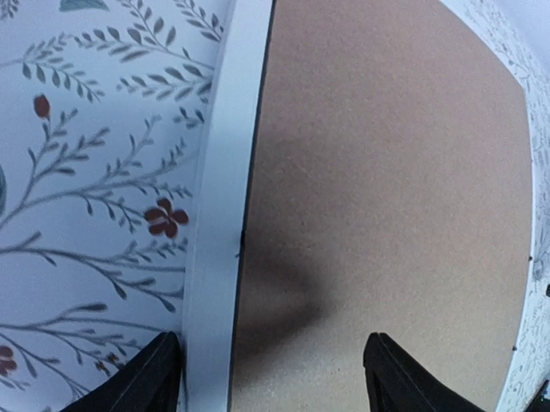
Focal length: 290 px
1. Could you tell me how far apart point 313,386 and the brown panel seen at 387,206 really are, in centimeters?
Approx. 9.3 centimetres
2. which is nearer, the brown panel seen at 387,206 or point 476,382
The brown panel seen at 387,206
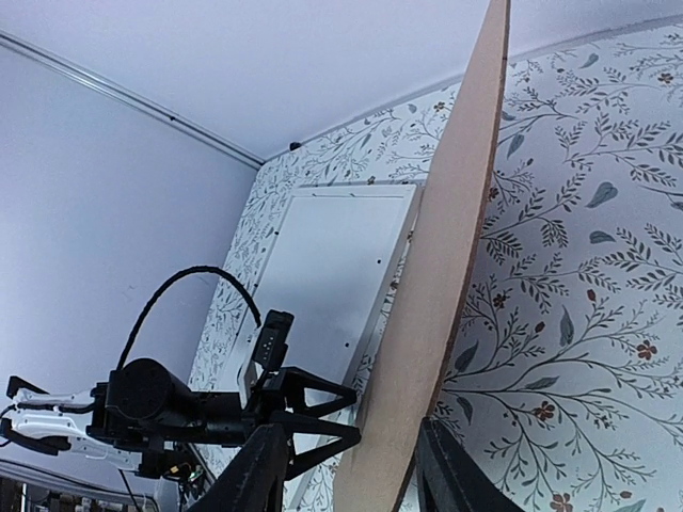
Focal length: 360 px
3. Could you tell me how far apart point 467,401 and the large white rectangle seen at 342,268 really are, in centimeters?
Approx. 26.3 centimetres
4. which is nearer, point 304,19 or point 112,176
Point 304,19
